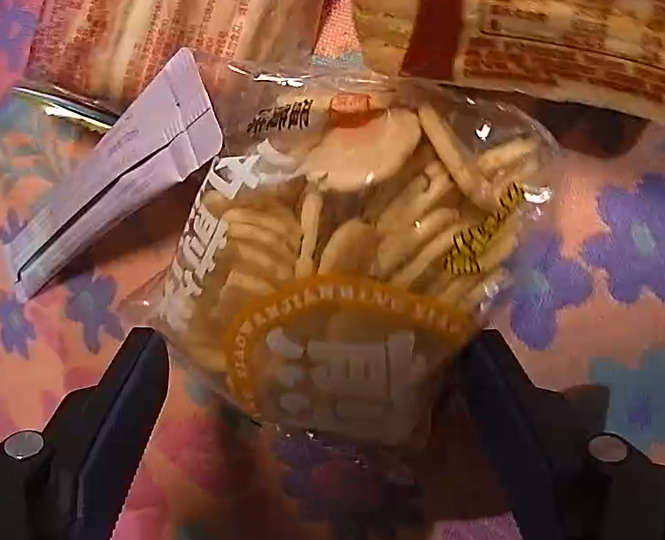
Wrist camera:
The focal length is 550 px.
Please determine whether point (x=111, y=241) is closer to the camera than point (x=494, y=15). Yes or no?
No

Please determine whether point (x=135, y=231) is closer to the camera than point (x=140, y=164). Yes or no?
No

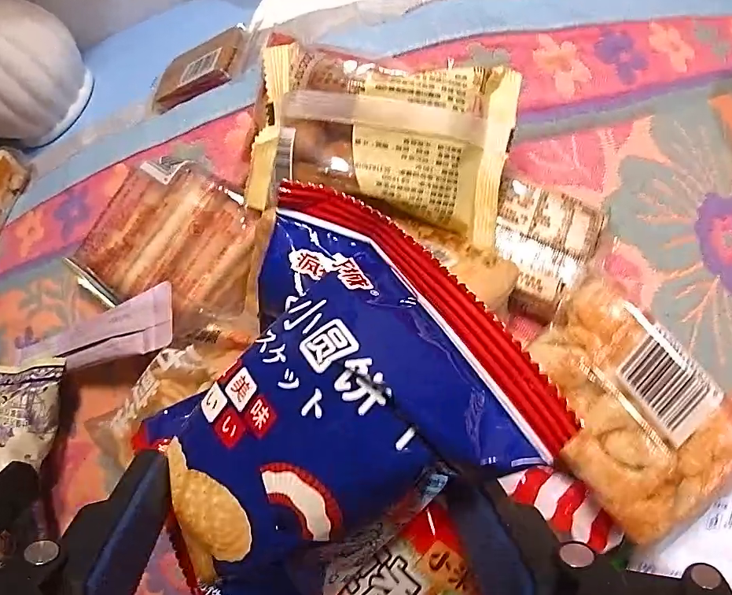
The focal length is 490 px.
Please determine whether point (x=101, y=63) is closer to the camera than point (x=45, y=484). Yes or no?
No

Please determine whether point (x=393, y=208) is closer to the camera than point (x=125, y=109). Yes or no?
Yes

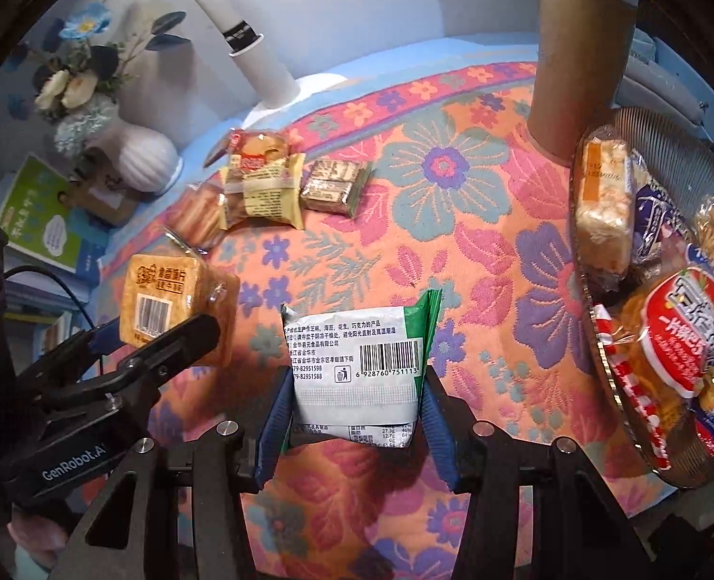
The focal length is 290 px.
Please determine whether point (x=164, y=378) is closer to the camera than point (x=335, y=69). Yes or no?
Yes

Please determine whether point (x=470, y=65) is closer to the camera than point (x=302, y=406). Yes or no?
No

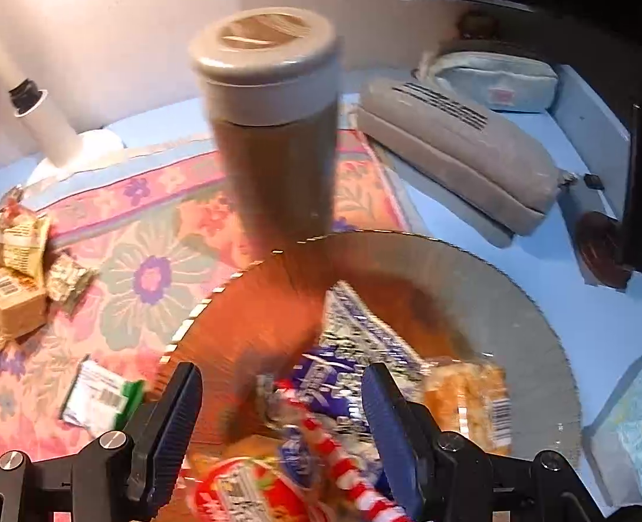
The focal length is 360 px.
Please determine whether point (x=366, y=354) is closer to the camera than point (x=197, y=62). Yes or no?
No

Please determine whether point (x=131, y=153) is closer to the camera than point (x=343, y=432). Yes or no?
No

